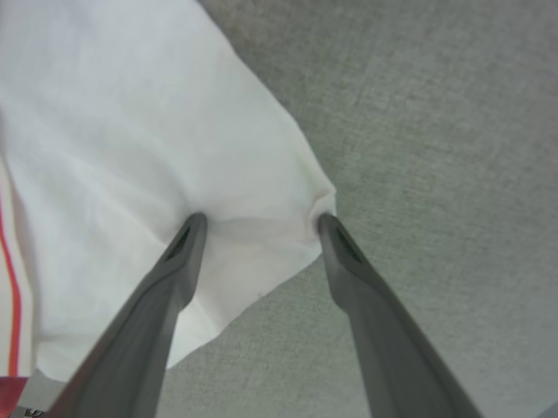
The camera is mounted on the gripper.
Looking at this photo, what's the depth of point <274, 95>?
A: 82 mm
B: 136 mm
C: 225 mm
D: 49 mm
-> A
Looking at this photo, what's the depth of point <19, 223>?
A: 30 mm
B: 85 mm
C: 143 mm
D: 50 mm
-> B
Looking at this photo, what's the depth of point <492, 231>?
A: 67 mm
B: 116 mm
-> B
